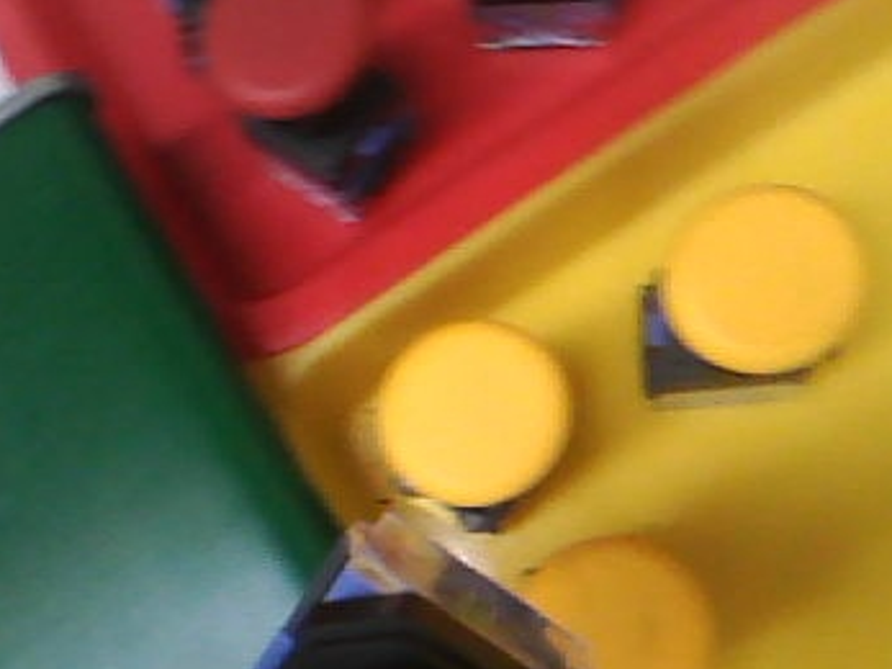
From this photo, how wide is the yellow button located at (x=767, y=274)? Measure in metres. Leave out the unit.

0.036

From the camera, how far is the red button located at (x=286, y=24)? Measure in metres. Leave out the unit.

0.267

